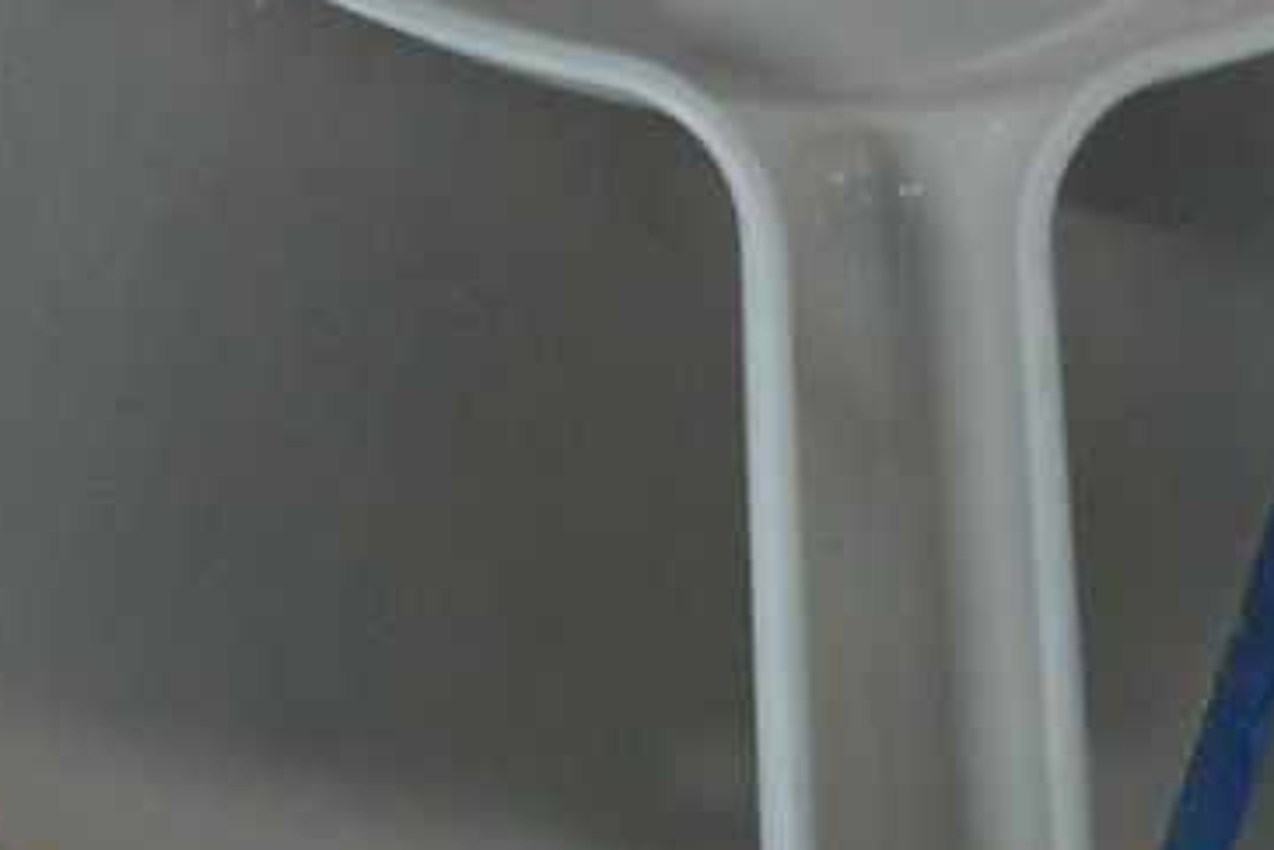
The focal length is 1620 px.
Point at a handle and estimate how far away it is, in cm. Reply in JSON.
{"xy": [908, 463], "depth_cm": 16.0}
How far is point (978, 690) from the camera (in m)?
0.15
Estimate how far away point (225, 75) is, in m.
0.23
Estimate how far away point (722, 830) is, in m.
0.24
